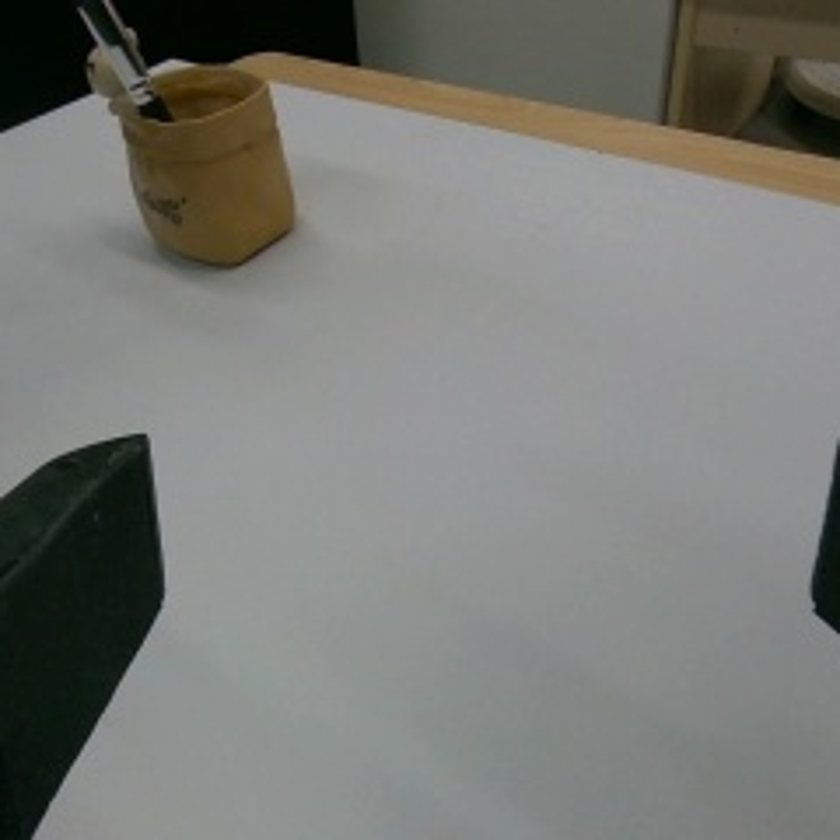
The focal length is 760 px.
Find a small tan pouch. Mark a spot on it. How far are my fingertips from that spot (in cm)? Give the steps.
Where the fingertips would meet: pixel (478, 464), depth ≈ 11.2 cm
Small tan pouch: pixel (211, 180), depth ≈ 36.3 cm
Ahead = object depth − fingertip depth = 36.3 − 11.2 = 25.1 cm
Right of the fingertips ≈ -10.7 cm
Down from the fingertips ≈ -12.1 cm
Total distance = √(ahead² + right² + down²) = √(25.1² + (-10.7)² + (-12.1)²) = 29.8 cm
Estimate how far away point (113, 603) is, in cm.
8.1
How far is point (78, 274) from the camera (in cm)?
40.3
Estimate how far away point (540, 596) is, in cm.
23.5
